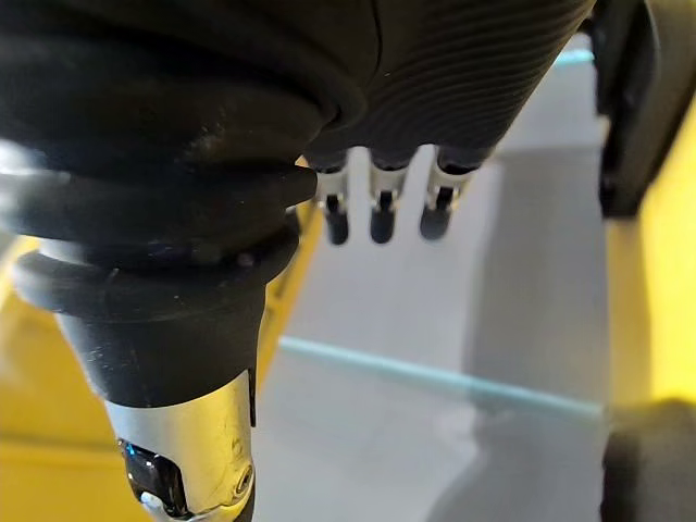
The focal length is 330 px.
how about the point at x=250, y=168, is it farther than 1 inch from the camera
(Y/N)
Y
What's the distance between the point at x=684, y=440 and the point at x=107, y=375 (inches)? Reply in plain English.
Going straight from the point at x=684, y=440 to the point at x=107, y=375 covers 7.5 inches.
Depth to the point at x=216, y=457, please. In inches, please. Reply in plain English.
Measured from the camera, the point at x=216, y=457 is 3.4 inches away.
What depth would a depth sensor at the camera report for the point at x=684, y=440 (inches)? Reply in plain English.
Measured from the camera, the point at x=684, y=440 is 4.7 inches away.
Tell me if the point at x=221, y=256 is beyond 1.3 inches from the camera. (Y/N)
Y
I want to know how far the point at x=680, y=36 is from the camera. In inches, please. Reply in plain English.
The range from the camera to the point at x=680, y=36 is 6.3 inches.
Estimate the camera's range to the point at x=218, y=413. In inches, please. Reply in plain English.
From where the picture was taken, the point at x=218, y=413 is about 3.2 inches away.
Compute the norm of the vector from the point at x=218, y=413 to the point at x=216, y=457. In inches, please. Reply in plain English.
Straight-line distance, the point at x=218, y=413 to the point at x=216, y=457: 0.6 inches.
